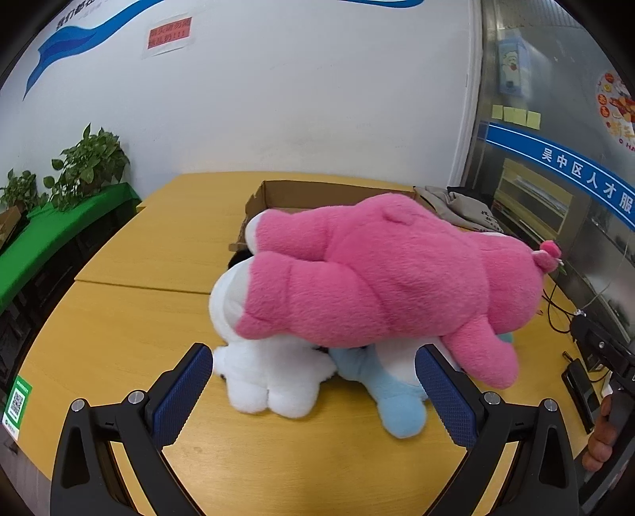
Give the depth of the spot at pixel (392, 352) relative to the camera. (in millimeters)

226mm

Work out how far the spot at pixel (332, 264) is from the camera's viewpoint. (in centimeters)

21cm

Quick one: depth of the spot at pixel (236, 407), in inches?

9in

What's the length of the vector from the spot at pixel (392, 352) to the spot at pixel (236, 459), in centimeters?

20cm

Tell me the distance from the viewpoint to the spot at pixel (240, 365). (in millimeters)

236mm

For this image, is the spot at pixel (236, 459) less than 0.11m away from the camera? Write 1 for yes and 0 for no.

0

